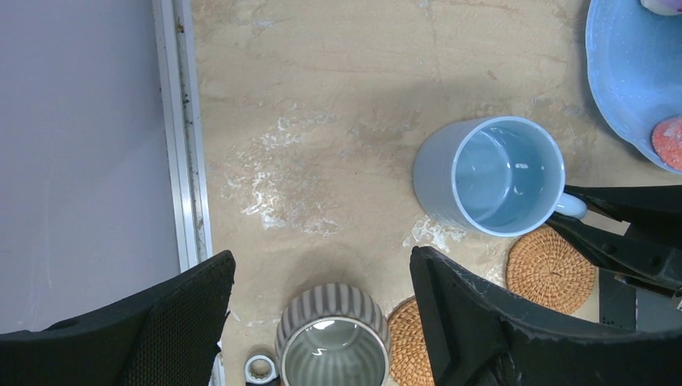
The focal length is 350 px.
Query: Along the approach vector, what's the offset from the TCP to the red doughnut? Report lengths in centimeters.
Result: 18.3 cm
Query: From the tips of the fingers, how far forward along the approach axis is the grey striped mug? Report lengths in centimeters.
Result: 4.1 cm
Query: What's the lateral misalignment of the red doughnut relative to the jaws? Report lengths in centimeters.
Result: right 31.8 cm
